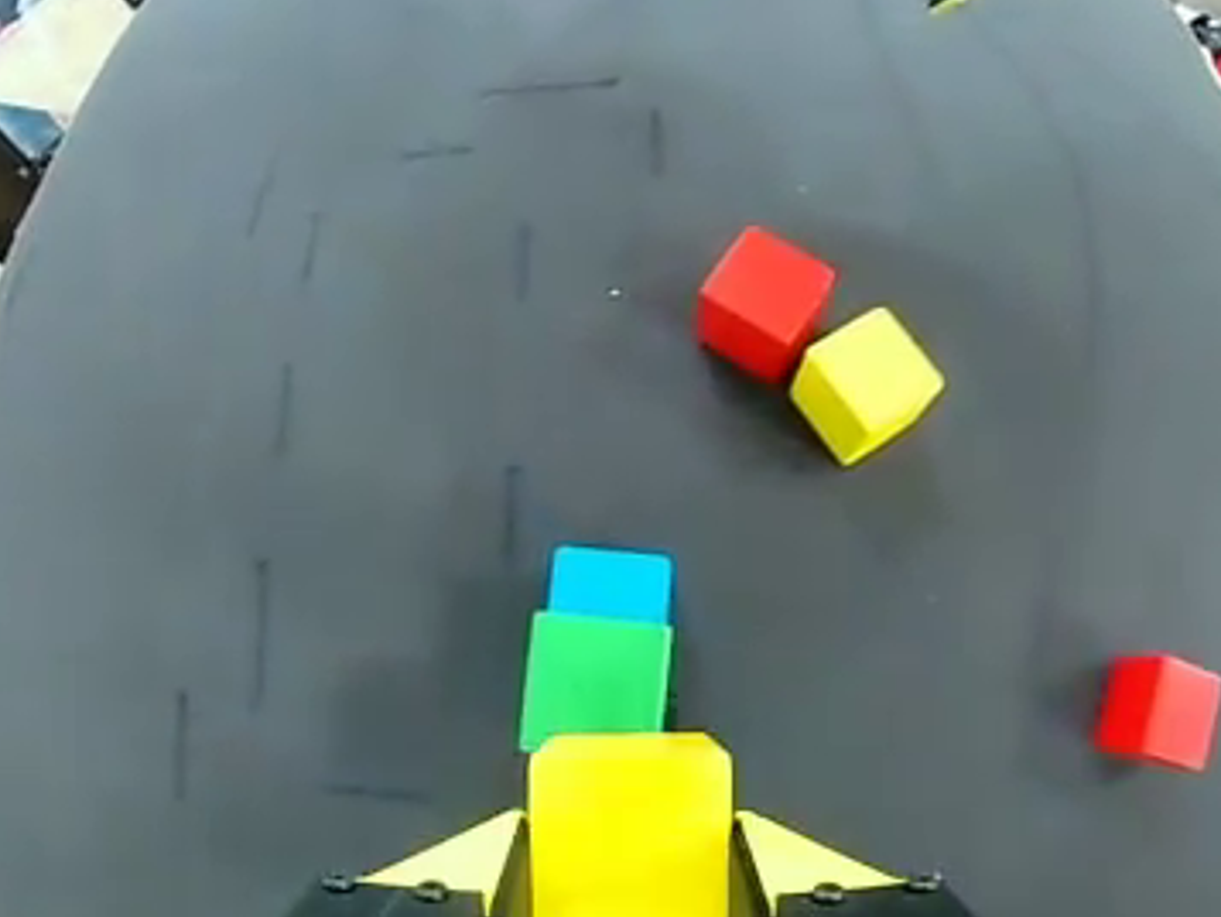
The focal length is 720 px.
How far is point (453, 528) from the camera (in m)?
0.217
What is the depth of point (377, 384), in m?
0.227
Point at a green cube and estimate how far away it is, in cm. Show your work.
Pixel: (600, 672)
Opposite edges: (524, 680), (664, 696)
Size in pixels = √((664 - 524)² + (696 - 680)²) = 141 px
Real size ≈ 2.9 cm
Distance = focal length × real size / size in pixels = 720 × 2.9 / 141 = 14.8 cm
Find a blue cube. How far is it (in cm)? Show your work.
Pixel: (600, 583)
Opposite edges: (550, 577), (669, 590)
Size in pixels = √((669 - 550)² + (590 - 577)²) = 120 px
Real size ≈ 3.0 cm
Distance = focal length × real size / size in pixels = 720 × 3.0 / 120 = 18.0 cm
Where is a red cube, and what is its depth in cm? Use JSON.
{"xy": [767, 295], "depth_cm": 19.5}
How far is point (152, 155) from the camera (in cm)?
26.0
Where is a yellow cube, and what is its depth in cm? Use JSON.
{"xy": [863, 381], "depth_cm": 18.8}
